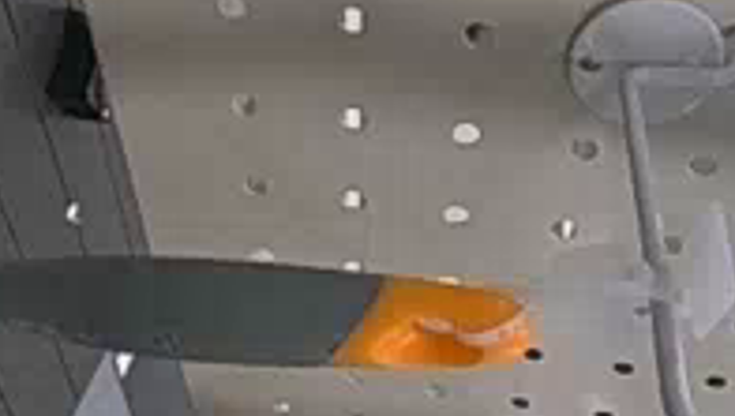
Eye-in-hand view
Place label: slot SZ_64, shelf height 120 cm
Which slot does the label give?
Slot SZ_64
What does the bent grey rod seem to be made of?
The bent grey rod seems to be made of metal.
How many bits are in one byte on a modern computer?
Eight bits
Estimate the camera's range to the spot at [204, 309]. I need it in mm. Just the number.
146
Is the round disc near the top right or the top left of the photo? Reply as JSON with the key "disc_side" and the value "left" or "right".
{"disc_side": "right"}
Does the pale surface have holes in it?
Yes, the pale surface has many holes in it.
